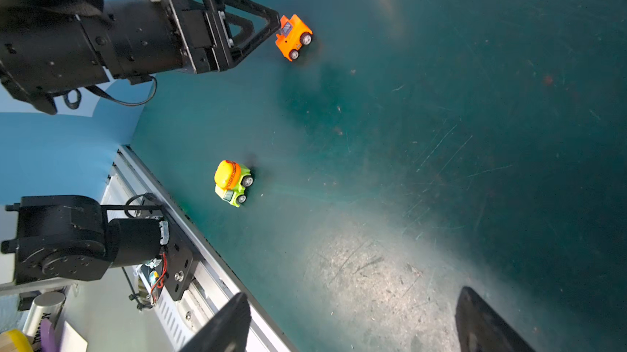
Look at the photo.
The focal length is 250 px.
How far is the orange-and-green vehicle at (232, 176) from where the fingertips are? I need it in millimetres. Answer in a sentence.
From the end effector fingertips to the orange-and-green vehicle at (232, 176) it is 237mm.

